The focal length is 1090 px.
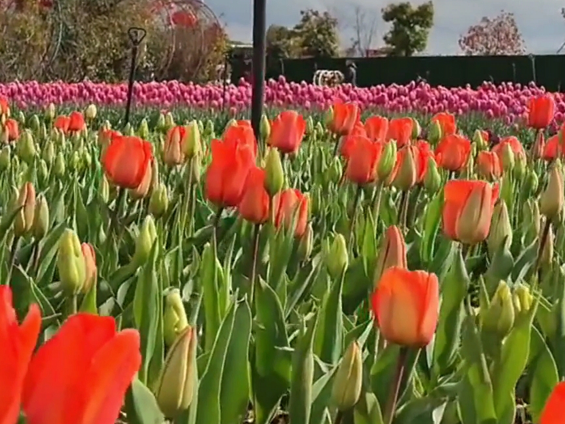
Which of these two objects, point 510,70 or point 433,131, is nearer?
point 433,131

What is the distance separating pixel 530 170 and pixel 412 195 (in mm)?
648

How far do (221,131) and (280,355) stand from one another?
6.98 m

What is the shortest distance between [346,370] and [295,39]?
41.3m

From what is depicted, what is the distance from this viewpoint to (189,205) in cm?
310

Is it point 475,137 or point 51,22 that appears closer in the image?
point 475,137

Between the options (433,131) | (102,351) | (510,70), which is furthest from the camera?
(510,70)

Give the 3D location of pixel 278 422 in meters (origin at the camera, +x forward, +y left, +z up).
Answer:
(2.32, 0.01, -0.45)

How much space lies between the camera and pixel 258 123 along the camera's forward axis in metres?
4.41

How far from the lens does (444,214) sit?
240 centimetres

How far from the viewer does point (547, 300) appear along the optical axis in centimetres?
229

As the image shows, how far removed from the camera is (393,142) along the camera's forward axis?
3313mm

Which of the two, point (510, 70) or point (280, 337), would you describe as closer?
point (280, 337)

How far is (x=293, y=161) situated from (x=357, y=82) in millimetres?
29612

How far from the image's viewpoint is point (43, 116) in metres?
8.30

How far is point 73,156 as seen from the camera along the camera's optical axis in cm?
421

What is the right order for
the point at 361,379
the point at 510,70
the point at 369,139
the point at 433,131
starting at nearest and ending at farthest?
the point at 361,379 < the point at 369,139 < the point at 433,131 < the point at 510,70

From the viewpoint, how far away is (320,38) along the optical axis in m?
40.3

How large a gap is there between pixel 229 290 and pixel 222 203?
42cm

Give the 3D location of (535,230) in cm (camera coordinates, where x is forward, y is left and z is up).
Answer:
(310, -70, -5)

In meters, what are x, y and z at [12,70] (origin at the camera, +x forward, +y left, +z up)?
(19.11, 4.77, 2.50)

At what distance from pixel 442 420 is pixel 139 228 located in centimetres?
100

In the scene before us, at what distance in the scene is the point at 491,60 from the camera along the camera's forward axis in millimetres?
31815
